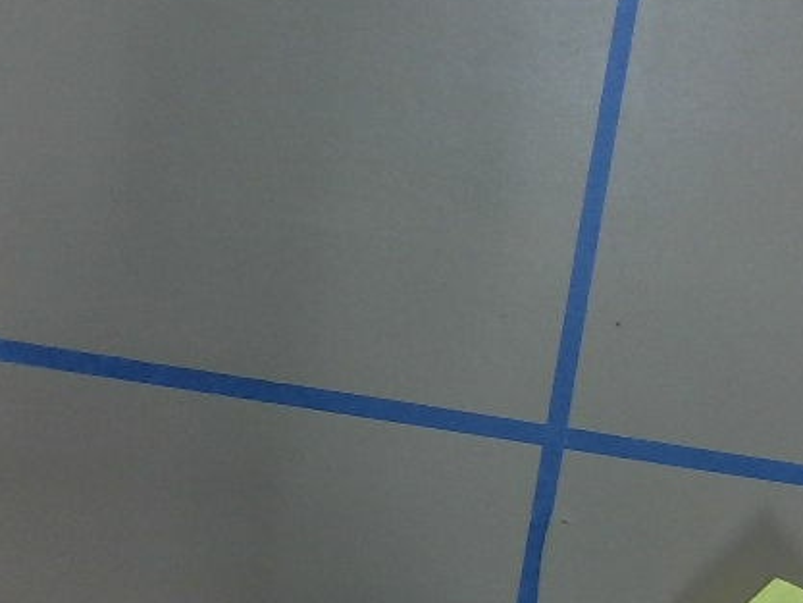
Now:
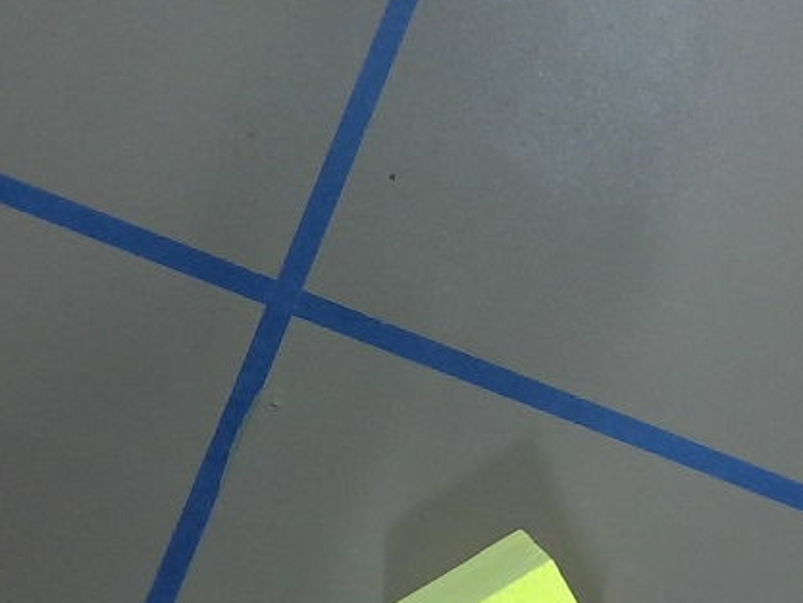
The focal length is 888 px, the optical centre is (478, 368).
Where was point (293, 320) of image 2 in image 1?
[565, 452]
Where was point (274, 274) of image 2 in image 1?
[543, 420]
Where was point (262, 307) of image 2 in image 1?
[540, 447]
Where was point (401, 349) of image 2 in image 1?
[652, 456]
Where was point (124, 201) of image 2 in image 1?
[418, 388]
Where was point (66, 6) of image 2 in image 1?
[342, 248]
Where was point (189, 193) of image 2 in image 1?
[466, 371]
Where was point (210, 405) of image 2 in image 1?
[518, 531]
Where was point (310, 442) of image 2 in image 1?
[599, 543]
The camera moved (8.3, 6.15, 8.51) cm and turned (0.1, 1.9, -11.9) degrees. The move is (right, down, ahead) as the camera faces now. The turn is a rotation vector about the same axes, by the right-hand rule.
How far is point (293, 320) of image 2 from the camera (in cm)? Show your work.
Match in image 1: (565, 452)
Lens distortion: small
With the camera's turn undone = (565, 452) rotated by (-0.1, -1.9, 11.9) degrees = (516, 466)
Shift in x = 516 - 293 = 223 px
Pixels from centre = 516 - 478 = 38 px
Depth = (focal length * move right - pixels from centre * move ahead) / shift = (888 * 8.3 - 38 * 8.51) / 223 = (7370.4 - 323.38) / 223 = 7047.02 / 223 = 31.6 cm
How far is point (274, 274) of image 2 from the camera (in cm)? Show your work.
Match in image 1: (543, 420)
Lens distortion: small
With the camera's turn undone = (543, 420) rotated by (-0.1, -1.9, 11.9) degrees = (501, 431)
Shift in x = 501 - 274 = 227 px
Pixels from centre = 501 - 478 = 23 px
Depth = (focal length * move right - pixels from centre * move ahead) / shift = (888 * 8.3 - 23 * 8.51) / 227 = (7370.4 - 195.73) / 227 = 7174.67 / 227 = 31.6 cm
